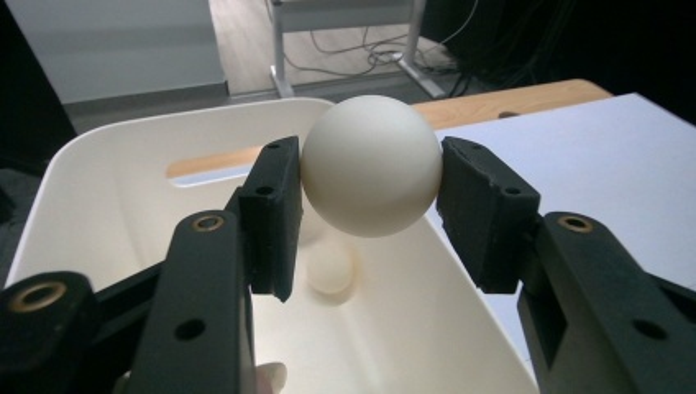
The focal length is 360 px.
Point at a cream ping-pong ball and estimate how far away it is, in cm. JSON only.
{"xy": [370, 161], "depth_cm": 9.8}
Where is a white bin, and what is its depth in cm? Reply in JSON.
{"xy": [404, 335], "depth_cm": 23.6}
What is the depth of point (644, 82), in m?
1.244
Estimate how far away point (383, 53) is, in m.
2.282
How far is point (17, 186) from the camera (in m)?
1.283
